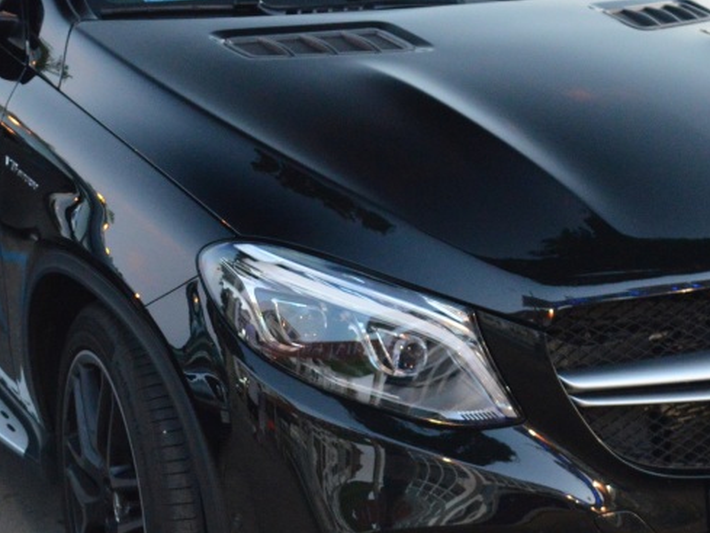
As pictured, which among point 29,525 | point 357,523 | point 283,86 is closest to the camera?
point 357,523

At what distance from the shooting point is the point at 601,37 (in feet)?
12.3

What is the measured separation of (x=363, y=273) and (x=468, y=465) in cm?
35

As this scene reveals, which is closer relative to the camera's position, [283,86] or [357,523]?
[357,523]

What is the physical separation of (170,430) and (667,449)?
838 mm

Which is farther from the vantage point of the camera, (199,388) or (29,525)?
(29,525)

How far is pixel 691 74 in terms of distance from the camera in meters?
3.57

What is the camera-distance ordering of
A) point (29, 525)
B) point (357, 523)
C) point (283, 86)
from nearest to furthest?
point (357, 523) < point (283, 86) < point (29, 525)

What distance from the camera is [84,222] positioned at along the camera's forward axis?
326cm

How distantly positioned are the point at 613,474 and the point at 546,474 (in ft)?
0.38

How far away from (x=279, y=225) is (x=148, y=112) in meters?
0.53

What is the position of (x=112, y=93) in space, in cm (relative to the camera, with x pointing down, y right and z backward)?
(-34, -48, -342)

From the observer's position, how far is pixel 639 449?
9.21 feet

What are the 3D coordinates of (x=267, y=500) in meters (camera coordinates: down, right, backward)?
(0.38, -0.14, -2.80)

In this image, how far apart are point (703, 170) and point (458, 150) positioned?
1.47ft

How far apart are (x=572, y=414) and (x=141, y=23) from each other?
144cm

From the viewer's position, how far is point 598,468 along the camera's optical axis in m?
2.76

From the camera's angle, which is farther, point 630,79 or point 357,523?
point 630,79

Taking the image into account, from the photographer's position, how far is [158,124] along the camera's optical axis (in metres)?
3.26

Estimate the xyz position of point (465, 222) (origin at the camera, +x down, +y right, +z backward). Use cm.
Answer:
(-7, 19, -292)

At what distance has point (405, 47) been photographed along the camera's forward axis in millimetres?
3615

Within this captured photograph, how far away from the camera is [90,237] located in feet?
10.6

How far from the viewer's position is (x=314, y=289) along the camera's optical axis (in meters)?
2.81
